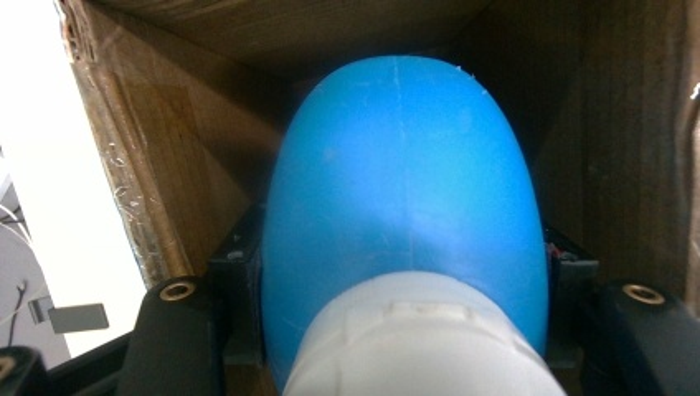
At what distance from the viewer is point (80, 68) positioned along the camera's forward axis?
0.057 metres

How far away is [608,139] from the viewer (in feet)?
0.248

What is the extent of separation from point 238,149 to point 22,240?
48.04 inches

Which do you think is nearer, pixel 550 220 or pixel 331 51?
pixel 550 220

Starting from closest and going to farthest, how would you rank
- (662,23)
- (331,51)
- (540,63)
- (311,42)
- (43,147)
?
(662,23) < (540,63) < (311,42) < (331,51) < (43,147)

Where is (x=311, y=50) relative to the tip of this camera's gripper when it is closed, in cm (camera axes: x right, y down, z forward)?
(-2.4, -6.2, 1.9)

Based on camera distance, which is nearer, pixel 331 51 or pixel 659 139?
pixel 659 139

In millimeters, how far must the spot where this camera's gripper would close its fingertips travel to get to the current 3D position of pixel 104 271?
251

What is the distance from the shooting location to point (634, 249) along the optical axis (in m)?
0.063

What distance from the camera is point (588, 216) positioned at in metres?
0.073

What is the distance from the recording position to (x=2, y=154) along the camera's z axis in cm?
25.5

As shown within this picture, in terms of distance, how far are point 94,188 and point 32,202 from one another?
5.3 cm

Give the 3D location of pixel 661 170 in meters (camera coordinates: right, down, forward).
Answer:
(0.056, -0.005, 0.064)

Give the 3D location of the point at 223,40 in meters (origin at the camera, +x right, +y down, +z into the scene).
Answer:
(-0.033, -0.042, 0.094)

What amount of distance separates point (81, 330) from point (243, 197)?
0.276 meters

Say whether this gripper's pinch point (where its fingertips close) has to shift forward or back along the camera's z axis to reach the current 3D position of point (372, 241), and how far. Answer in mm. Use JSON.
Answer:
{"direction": "back", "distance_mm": 47}

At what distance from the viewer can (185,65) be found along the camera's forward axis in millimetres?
85

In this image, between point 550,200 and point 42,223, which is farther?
point 42,223

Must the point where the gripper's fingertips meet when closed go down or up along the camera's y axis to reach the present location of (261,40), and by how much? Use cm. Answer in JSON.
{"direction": "up", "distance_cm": 5.3}

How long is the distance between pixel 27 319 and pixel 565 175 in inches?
54.83

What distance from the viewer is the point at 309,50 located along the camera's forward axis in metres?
0.132

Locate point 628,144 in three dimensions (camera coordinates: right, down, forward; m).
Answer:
(0.055, -0.011, 0.070)

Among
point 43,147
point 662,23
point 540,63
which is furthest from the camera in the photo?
point 43,147

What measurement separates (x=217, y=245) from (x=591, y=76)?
89mm

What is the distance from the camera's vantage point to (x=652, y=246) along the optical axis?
0.063 metres

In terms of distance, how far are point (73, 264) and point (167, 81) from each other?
267 millimetres

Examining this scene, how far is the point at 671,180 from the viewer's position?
6.2cm
